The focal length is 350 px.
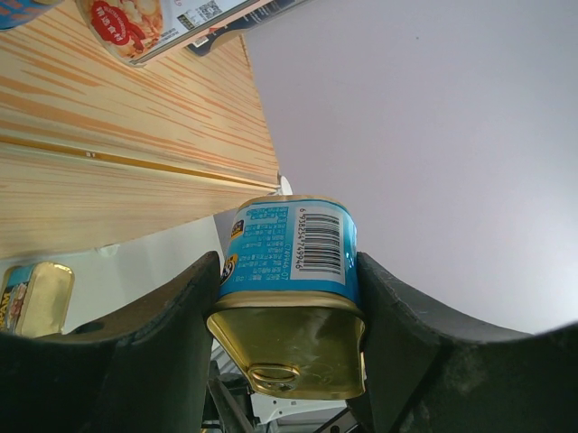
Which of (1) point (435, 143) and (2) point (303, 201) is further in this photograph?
(1) point (435, 143)

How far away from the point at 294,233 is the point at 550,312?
822mm

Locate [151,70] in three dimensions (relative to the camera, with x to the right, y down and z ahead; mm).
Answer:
(-105, -109, 260)

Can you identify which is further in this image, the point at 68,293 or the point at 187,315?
the point at 68,293

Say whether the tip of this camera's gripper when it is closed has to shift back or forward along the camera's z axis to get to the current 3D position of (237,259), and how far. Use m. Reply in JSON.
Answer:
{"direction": "back", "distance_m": 0.029}

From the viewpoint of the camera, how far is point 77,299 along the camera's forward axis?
486 mm

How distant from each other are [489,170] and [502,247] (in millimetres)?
166

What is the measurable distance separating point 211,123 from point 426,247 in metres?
0.612

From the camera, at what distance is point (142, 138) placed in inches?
8.69

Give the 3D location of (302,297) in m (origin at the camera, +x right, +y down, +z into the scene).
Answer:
(0.003, 0.024, 0.107)

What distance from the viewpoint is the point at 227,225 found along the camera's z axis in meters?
0.903

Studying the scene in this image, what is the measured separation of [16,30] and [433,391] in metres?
0.218

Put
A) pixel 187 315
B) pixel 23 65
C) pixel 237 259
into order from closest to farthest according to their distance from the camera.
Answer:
1. pixel 187 315
2. pixel 237 259
3. pixel 23 65

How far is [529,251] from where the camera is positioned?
2.363ft

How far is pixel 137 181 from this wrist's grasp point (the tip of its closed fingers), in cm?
14.4

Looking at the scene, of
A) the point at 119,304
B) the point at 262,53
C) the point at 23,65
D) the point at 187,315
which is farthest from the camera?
the point at 262,53

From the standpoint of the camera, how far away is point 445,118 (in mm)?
748

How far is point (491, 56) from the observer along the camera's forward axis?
28.10 inches

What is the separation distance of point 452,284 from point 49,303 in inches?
28.99

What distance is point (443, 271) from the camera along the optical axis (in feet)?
2.540

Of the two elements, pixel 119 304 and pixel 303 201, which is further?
pixel 119 304

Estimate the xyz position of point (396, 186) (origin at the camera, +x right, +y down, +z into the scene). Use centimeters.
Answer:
(23.4, -7.0, 79.0)

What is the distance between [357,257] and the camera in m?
0.133

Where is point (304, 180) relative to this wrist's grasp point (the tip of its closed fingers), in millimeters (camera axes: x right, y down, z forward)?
(34, -106, 703)

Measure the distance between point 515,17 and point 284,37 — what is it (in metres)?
0.487

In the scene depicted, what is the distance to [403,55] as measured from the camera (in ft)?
2.508

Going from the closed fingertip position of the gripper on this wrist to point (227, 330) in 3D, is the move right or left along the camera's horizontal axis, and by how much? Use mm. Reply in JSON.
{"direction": "left", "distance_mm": 20}
